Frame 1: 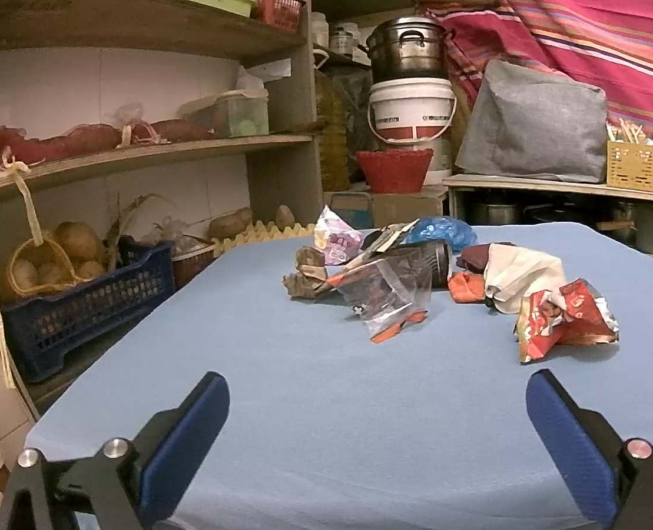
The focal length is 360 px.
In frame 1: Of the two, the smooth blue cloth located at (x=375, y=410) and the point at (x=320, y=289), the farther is the point at (x=320, y=289).
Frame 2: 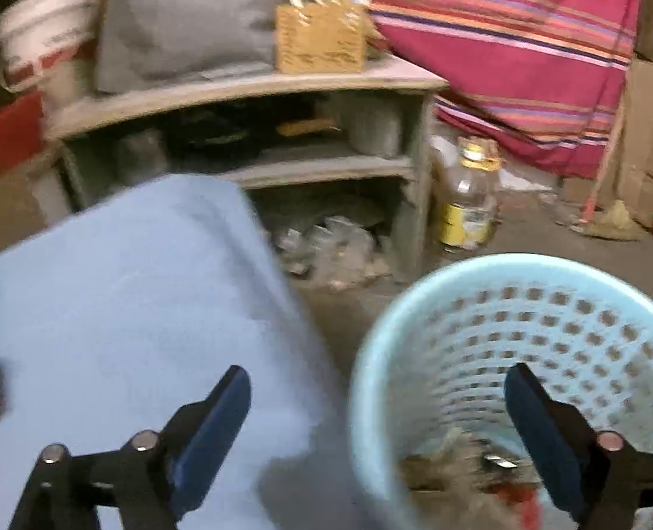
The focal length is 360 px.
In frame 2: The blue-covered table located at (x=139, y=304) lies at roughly 0.249 meters from the camera.
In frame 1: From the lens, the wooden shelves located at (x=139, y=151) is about 0.529 meters away.
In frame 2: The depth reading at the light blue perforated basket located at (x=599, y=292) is 0.223 meters.
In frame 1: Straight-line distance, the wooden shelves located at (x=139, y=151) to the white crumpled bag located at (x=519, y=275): 0.582 meters.
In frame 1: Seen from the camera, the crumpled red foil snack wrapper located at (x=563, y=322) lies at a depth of 0.223 meters.
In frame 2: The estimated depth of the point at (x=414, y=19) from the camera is 0.772 meters.
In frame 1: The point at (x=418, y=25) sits 0.981 meters from the camera.
